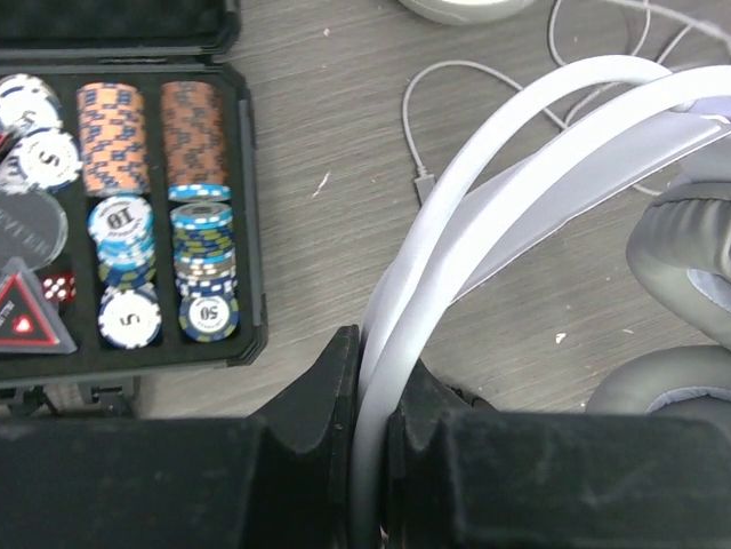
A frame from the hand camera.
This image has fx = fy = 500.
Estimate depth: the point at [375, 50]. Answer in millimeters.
404 mm
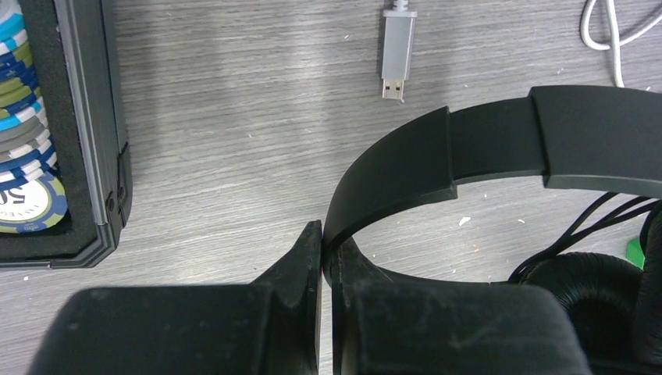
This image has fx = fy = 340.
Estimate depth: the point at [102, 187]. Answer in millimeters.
141 mm
